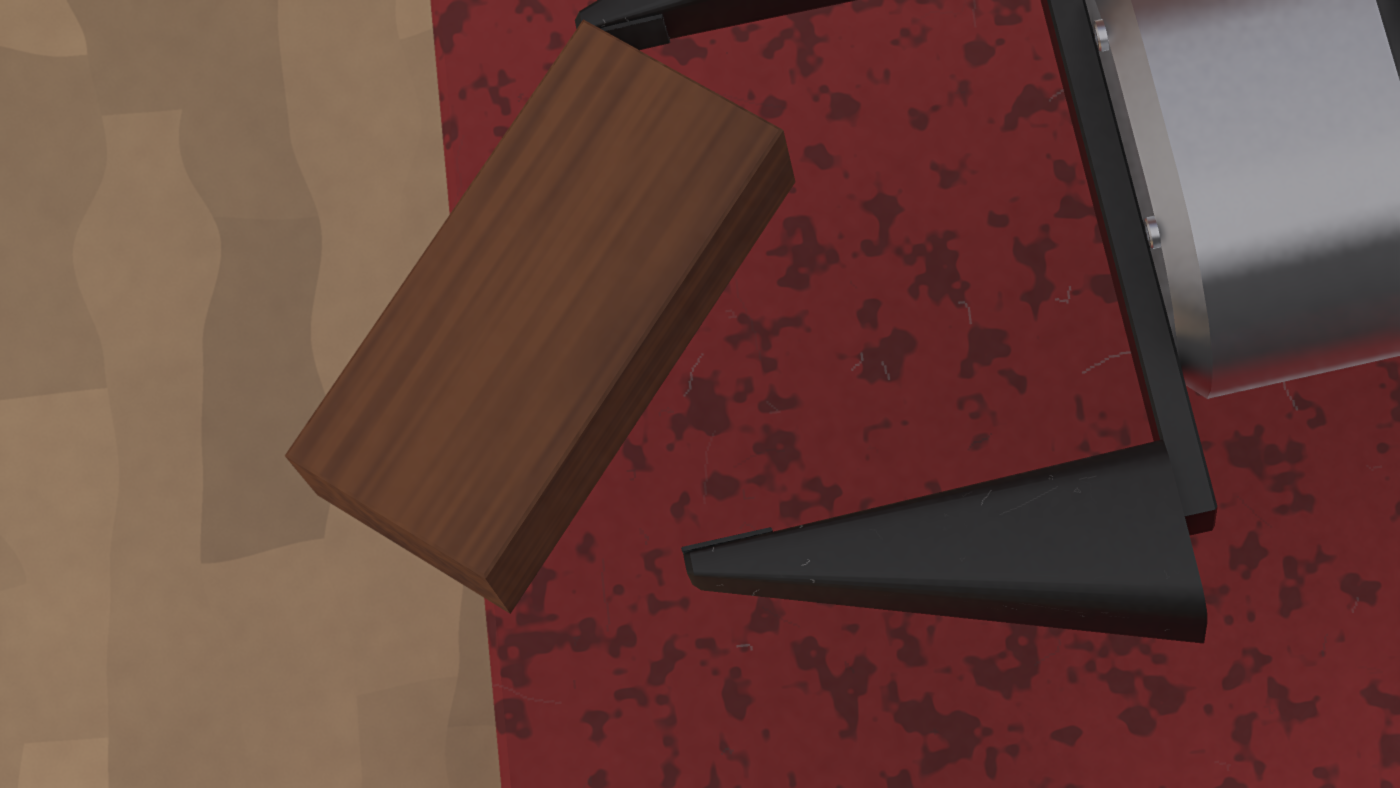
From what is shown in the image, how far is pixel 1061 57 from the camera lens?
0.518 meters

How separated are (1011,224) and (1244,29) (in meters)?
0.151

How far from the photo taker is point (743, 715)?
2.030 ft

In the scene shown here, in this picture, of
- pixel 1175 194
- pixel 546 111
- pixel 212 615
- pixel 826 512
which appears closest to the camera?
pixel 1175 194

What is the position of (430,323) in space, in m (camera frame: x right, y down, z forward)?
(-0.043, -0.011, 0.509)

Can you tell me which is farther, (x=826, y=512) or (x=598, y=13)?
(x=826, y=512)

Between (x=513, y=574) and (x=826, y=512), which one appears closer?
(x=513, y=574)

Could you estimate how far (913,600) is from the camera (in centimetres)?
49.6

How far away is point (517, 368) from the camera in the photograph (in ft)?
1.658

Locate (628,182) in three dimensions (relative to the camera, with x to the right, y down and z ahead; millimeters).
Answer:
(-12, -34, 513)

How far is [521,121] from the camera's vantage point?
1.701 feet

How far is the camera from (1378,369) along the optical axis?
24.90 inches

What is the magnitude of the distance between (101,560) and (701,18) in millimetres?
838

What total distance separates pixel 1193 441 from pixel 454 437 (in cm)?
11.6

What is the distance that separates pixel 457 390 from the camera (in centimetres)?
50.5

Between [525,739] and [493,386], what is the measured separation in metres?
0.132

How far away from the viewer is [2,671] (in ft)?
4.310

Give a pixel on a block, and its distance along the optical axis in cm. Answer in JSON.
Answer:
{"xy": [545, 314], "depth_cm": 50.8}
